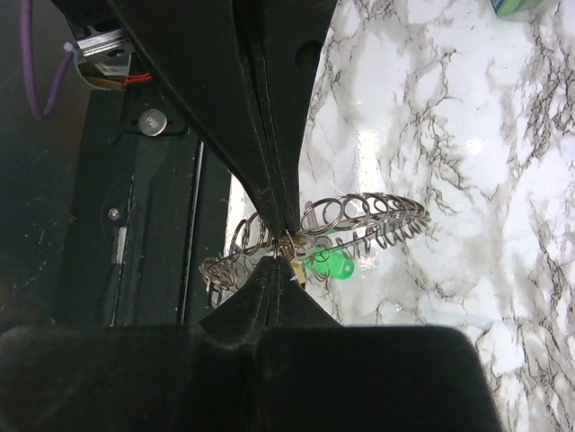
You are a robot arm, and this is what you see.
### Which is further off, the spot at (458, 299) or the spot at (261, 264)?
spot at (458, 299)

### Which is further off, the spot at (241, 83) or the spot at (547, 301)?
spot at (547, 301)

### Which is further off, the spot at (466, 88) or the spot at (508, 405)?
spot at (466, 88)

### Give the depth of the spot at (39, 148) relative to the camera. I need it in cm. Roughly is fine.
37

